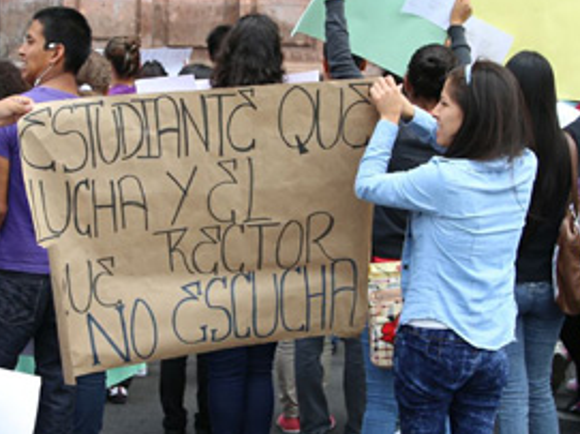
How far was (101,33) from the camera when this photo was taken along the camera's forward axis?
451 inches

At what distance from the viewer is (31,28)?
4471 mm

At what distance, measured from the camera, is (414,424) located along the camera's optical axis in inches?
146

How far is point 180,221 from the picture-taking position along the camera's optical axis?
4350 mm

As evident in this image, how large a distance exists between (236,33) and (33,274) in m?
1.26

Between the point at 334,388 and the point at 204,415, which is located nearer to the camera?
the point at 204,415

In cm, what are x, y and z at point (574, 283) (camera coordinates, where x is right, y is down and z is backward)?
(108, 25, -457)

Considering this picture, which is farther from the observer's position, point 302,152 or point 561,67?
point 561,67

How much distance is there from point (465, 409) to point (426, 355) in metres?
0.25

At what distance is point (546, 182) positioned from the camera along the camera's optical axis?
176 inches

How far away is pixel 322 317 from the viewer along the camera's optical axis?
4538 mm

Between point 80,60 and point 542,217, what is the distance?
184 centimetres

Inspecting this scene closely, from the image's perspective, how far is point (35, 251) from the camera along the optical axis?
4297 millimetres

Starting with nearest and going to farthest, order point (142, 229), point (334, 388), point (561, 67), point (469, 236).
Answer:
1. point (469, 236)
2. point (142, 229)
3. point (561, 67)
4. point (334, 388)

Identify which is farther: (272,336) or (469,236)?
(272,336)

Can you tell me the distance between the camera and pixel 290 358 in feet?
19.8

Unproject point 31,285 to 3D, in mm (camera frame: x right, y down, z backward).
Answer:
(-947, 250, -4297)

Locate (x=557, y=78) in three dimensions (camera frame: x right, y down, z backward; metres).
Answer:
(1.16, -0.60, -5.25)

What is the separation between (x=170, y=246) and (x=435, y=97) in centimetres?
116

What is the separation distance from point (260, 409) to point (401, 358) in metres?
1.25

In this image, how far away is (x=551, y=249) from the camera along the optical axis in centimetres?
467

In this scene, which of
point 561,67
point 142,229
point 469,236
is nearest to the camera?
point 469,236

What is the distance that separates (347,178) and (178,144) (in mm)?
640
